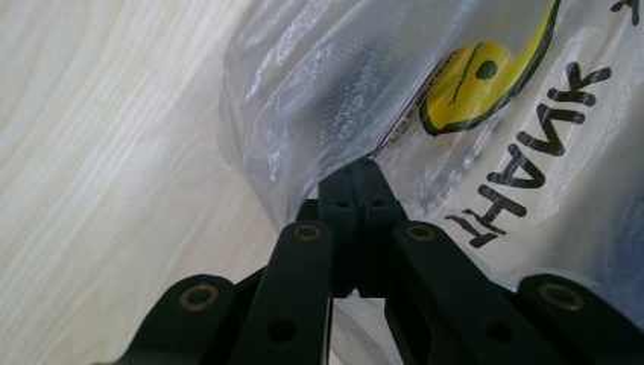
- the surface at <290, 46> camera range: 21.4 cm
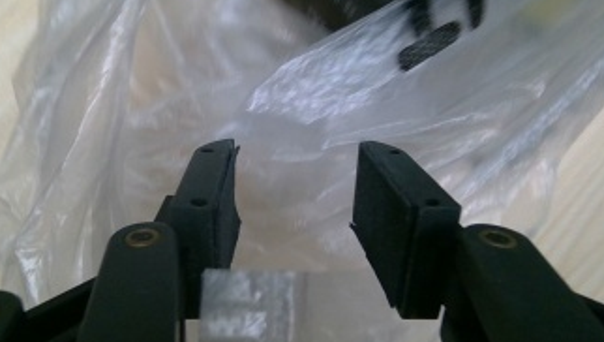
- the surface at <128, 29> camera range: 14.2 cm
